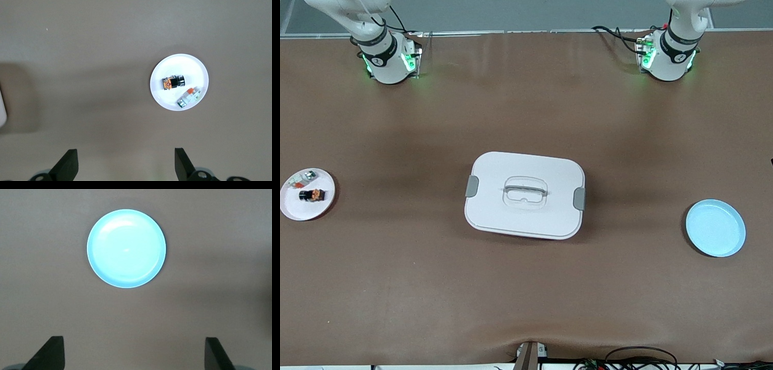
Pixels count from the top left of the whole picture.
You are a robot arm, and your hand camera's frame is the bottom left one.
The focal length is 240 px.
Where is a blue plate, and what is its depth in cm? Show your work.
Location: (126, 248)
Opposite edges: (86, 248), (166, 248)
Apparent size = 166 - 86 = 80 px
Real size ≈ 18.9 cm
Distance = focal length × real size / apparent size = 240 × 18.9 / 80 = 56.7 cm
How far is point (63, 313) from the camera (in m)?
0.60
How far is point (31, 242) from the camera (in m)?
0.58
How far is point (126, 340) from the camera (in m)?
0.60
